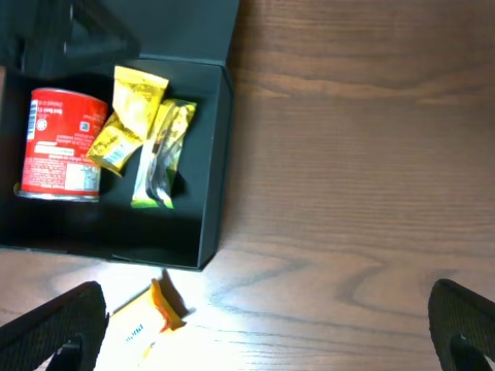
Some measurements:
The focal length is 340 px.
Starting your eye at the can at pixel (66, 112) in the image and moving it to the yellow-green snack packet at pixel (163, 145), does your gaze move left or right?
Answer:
right
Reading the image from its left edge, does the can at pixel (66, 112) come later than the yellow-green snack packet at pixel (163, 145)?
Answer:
no
